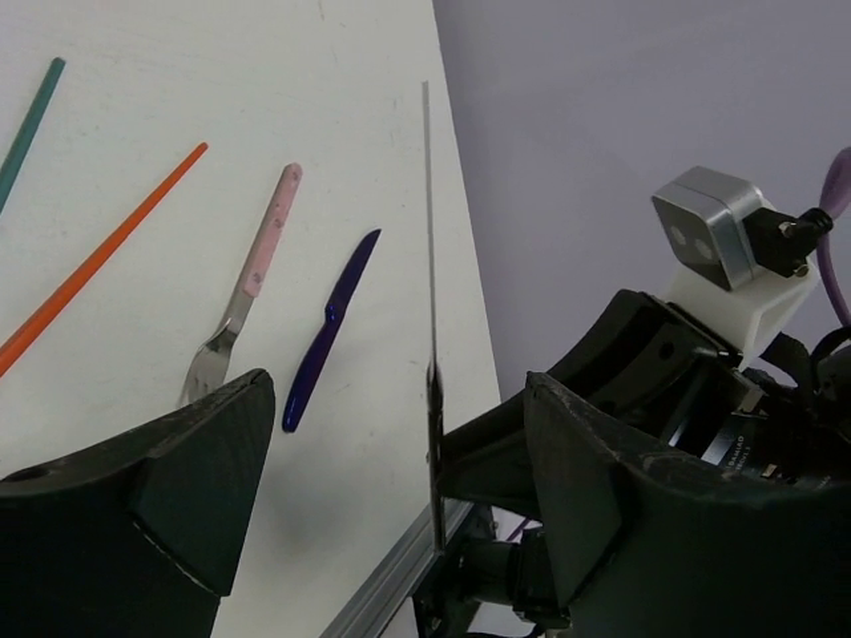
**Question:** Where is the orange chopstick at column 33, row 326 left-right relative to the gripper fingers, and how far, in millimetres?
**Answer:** It comes to 159 millimetres to the left.

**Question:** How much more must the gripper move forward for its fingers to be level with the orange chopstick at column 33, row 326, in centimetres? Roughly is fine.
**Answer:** Approx. 6 centimetres.

